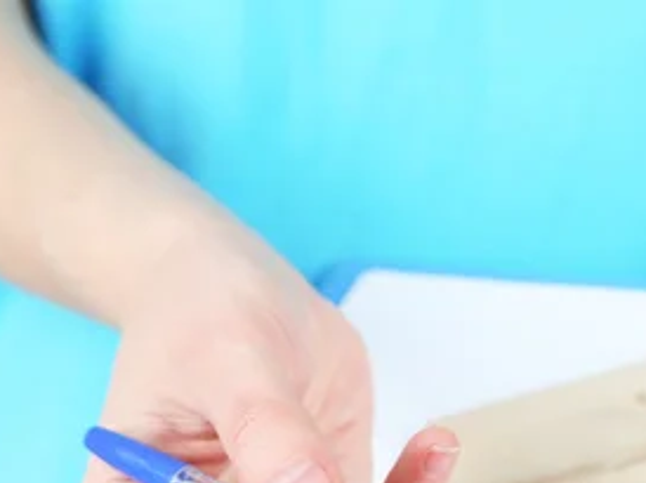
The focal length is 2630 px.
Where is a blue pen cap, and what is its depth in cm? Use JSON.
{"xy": [135, 460], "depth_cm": 57.3}
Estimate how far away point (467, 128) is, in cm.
74.7
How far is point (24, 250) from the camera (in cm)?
69.8
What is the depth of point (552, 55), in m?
0.737
